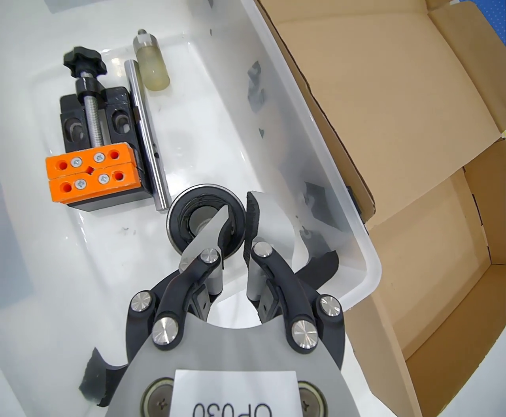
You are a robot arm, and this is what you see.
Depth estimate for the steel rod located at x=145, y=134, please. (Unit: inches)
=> 7.0
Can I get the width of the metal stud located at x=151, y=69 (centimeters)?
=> 2.4
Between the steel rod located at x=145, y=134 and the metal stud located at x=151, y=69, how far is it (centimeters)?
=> 6.6
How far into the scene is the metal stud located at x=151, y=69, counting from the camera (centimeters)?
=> 18.1
